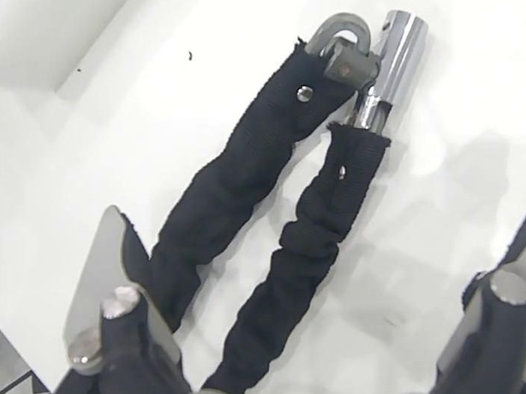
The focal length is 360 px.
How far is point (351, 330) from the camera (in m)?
0.18
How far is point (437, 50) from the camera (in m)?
0.15
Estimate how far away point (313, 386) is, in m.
0.19
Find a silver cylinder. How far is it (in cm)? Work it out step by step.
Pixel: (398, 49)
Edges: (369, 130), (412, 13)
Apparent span = √((412 − 369)² + (130 − 13)²) = 125 px
Actual span ≈ 5.0 cm
Depth = focal length × actual span / apparent span = 360 × 5.0 / 125 = 14.4 cm
